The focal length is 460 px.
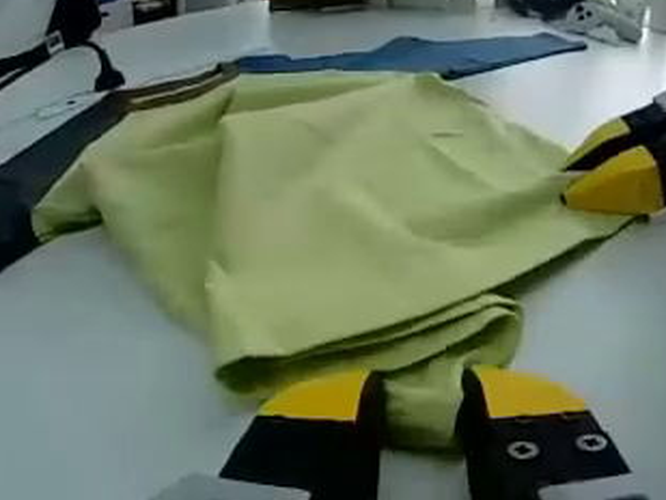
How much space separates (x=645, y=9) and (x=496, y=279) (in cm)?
81.9

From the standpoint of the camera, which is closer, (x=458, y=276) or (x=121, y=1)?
(x=458, y=276)

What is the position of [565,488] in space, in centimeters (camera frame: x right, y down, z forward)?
(3.7, 4.3, 6.3)

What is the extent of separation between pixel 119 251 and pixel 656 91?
0.462 meters

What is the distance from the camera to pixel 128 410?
0.126 m

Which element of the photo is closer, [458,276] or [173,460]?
[173,460]

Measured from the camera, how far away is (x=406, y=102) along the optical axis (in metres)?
0.291

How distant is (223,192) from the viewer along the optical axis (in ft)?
0.633

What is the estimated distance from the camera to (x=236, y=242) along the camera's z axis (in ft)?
0.573

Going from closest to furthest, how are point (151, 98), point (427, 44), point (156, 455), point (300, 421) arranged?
1. point (300, 421)
2. point (156, 455)
3. point (151, 98)
4. point (427, 44)

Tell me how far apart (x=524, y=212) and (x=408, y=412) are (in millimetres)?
117

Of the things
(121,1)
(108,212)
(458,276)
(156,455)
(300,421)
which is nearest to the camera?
(300,421)

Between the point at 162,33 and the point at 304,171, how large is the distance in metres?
0.730

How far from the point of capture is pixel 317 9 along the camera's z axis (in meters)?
0.849

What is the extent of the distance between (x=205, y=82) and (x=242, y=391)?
0.348m

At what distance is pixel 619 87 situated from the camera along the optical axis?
0.349 meters

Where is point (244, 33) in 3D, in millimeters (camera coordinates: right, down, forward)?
(-152, -332, 651)

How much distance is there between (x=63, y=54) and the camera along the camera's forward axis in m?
0.711

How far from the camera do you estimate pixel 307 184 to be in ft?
0.655

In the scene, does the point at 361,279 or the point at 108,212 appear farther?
the point at 108,212

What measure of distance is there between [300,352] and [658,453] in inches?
4.11

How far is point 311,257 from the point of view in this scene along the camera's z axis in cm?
16.8

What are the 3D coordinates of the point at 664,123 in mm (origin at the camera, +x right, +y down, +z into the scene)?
(166, -59, 177)
